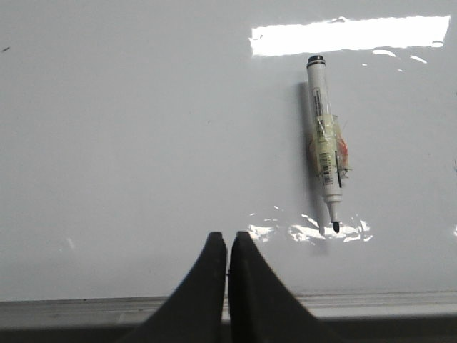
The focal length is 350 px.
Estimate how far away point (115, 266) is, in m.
0.261
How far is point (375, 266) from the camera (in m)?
0.265
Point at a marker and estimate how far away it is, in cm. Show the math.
Pixel: (330, 149)
Edge pixels: (315, 56), (339, 206)
Size in pixels = sqrt((339 - 315)^2 + (206 - 56)^2) = 152 px
Real size: about 12.0 cm
Distance = focal length * real size / size in pixels = 350 * 12.0 / 152 = 27.6 cm
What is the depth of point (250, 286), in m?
0.080
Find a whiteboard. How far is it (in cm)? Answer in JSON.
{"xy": [154, 126], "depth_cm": 28.9}
